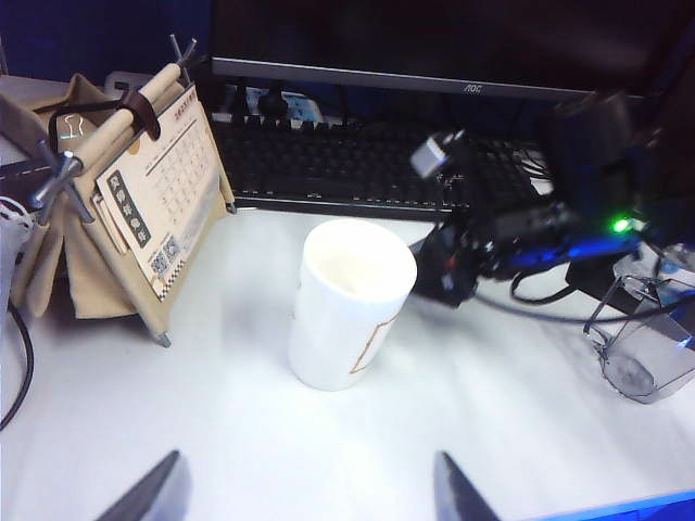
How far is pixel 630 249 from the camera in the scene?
354 millimetres

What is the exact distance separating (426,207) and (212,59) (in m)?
0.28

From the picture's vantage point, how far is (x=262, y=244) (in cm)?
51.3

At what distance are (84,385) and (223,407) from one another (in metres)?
0.10

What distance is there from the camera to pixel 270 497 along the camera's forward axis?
335 mm

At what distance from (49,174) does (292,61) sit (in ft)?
0.82

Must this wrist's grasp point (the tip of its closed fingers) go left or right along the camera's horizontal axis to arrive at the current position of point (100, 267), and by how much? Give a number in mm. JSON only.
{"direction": "left", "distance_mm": 168}

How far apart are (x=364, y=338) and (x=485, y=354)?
6.96 inches

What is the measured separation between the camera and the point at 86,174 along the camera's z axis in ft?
1.04

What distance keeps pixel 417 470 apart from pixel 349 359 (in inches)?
3.89

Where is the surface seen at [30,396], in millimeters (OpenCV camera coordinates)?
(-227, 94, 344)

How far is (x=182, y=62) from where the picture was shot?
1.420 feet

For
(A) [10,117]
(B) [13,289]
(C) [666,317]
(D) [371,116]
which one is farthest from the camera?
(D) [371,116]

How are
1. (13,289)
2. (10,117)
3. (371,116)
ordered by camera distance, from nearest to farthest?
1. (13,289)
2. (10,117)
3. (371,116)

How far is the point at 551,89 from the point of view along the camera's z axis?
648 millimetres

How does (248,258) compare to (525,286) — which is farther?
(525,286)

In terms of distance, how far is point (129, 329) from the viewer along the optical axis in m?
0.40

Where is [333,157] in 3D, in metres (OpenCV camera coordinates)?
(-0.028, -0.126, 0.595)

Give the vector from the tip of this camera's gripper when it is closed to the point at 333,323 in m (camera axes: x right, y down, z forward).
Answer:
(-0.007, 0.005, 0.246)

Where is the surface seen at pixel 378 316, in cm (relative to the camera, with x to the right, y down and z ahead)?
(1.5, 3.7, 33.5)

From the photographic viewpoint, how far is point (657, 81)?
0.72 m

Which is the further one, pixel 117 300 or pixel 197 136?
pixel 197 136

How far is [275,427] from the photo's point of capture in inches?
14.65

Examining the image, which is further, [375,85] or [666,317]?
[375,85]

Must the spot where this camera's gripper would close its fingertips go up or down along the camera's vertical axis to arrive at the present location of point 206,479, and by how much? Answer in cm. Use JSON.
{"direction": "down", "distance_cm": 10.9}

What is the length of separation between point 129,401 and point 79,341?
0.223 ft

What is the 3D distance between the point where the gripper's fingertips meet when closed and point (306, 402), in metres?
0.31
